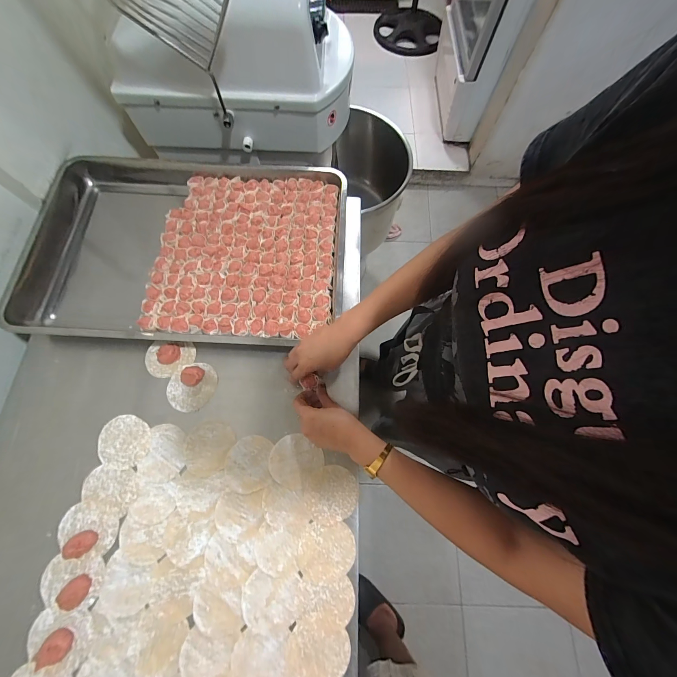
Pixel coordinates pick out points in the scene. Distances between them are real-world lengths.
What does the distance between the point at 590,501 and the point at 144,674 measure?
0.586 meters

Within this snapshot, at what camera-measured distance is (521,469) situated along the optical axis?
0.635 ft

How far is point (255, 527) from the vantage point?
0.440 metres

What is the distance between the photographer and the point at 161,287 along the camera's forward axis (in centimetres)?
53.2

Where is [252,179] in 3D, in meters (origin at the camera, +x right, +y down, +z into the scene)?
(-0.184, -0.342, 0.614)

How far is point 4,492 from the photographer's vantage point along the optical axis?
0.451 m

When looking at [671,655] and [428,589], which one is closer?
[671,655]

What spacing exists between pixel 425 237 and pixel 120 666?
170.9 cm

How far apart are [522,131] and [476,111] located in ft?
0.916

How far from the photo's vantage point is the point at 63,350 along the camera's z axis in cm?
52.7

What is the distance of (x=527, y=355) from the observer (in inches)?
7.24

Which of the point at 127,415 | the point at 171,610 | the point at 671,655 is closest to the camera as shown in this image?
the point at 671,655

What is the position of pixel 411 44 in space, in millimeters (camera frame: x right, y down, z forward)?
(493, -1985, 1937)

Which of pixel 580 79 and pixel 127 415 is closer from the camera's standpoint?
pixel 127 415

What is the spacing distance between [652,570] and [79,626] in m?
0.645

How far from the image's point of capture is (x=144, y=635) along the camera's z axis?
0.399 metres

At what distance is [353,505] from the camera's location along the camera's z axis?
45.3 cm

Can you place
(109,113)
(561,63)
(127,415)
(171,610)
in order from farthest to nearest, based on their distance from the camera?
(561,63) → (109,113) → (127,415) → (171,610)

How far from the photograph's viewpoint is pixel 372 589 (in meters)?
1.061

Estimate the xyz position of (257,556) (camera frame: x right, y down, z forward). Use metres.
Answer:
(-0.122, 0.327, 0.430)

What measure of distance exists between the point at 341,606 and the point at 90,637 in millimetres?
349

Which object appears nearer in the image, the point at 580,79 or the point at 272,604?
the point at 272,604

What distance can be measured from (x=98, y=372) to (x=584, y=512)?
0.673 meters
